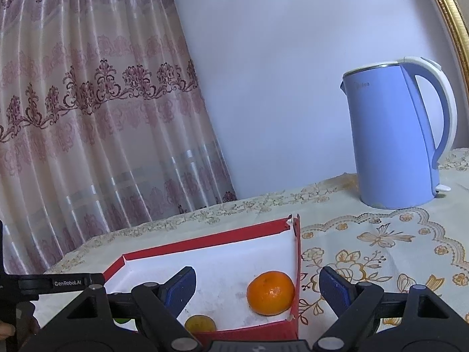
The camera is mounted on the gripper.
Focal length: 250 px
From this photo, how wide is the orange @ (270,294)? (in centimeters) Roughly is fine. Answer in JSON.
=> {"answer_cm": 5}
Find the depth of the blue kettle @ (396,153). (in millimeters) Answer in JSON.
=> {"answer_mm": 330}
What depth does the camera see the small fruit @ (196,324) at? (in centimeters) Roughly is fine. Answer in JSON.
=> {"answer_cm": 20}
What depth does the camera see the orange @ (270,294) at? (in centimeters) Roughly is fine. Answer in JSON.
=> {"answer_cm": 22}
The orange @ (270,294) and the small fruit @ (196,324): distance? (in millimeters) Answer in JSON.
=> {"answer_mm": 73}
